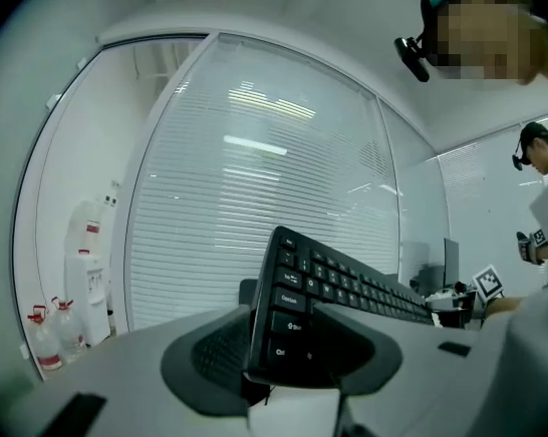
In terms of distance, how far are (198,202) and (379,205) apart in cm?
83.5

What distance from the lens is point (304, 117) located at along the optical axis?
0.647 m

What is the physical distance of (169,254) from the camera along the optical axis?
397mm

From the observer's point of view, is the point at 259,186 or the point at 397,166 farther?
the point at 397,166

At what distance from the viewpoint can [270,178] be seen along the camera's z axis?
21.16 inches

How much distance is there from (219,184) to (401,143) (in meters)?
1.372

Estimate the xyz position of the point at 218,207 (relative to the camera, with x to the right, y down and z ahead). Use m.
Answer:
(-0.175, -0.035, 0.466)

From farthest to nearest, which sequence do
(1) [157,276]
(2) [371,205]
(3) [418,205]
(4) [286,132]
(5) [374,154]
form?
(3) [418,205], (5) [374,154], (2) [371,205], (4) [286,132], (1) [157,276]

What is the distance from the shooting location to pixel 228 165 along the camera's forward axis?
0.499m

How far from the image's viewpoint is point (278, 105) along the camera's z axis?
61.6cm

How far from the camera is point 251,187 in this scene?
51.0 centimetres

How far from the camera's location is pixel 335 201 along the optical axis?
612mm

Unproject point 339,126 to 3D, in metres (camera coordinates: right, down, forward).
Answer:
(0.343, -0.498, 0.714)

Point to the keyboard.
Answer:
(344,284)

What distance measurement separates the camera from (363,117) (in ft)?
2.690

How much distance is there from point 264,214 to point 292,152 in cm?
28.6

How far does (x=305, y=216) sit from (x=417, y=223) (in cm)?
92.8

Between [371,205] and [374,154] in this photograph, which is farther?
[374,154]
